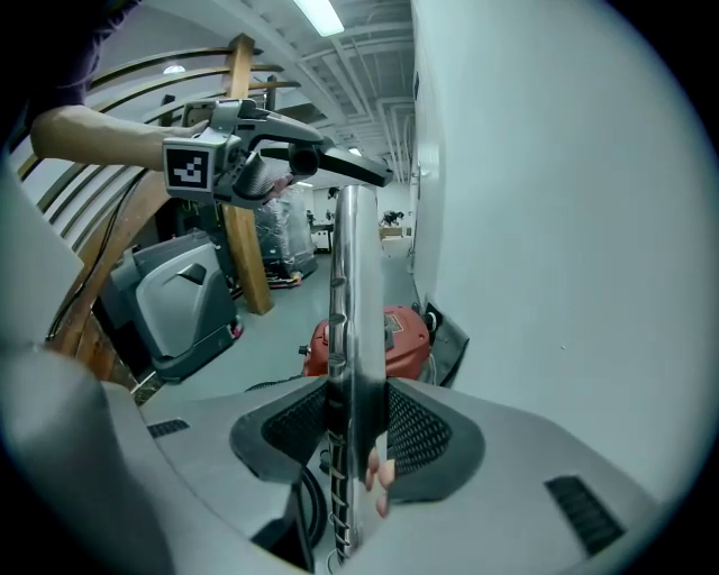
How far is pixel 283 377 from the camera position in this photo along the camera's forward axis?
74.2cm

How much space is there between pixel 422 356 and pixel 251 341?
110.3cm

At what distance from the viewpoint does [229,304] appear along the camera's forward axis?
37.03 inches

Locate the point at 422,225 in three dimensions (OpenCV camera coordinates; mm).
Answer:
(485, -487, 1183)

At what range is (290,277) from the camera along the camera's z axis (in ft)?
5.983

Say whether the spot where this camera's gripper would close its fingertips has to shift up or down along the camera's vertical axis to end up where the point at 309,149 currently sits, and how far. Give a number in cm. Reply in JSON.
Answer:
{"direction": "up", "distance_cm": 23.7}

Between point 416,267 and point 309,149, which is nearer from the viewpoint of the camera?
point 309,149

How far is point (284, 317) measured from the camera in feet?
4.148

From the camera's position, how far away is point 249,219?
105.4cm

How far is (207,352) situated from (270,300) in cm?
66.1

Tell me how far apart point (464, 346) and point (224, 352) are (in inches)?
49.92

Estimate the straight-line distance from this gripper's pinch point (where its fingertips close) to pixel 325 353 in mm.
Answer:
237

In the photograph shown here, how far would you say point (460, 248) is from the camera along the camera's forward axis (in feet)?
1.459

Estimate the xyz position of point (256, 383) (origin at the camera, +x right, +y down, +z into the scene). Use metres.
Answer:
(-0.505, 0.467, 0.702)

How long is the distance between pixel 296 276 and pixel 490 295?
1844 millimetres

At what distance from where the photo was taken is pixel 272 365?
0.816 m

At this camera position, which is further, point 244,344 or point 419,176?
point 419,176

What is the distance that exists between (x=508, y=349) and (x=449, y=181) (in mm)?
581

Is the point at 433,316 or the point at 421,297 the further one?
the point at 421,297

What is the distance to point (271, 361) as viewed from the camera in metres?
0.843

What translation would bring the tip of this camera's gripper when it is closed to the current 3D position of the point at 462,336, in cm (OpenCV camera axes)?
(24.7, 5.5, 24.2)

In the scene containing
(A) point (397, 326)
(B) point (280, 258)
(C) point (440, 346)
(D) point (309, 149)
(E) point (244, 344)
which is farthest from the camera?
(B) point (280, 258)

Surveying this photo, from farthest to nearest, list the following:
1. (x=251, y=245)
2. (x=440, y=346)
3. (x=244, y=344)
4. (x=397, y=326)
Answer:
(x=251, y=245) > (x=244, y=344) > (x=440, y=346) > (x=397, y=326)

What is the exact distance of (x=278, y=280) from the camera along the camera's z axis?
5.852 feet

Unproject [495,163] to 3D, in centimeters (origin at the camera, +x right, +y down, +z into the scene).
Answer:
(25.0, -23.0, 21.3)

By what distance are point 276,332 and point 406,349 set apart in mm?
1030

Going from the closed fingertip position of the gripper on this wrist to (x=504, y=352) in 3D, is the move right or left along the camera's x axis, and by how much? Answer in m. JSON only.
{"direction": "right", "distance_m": 0.229}
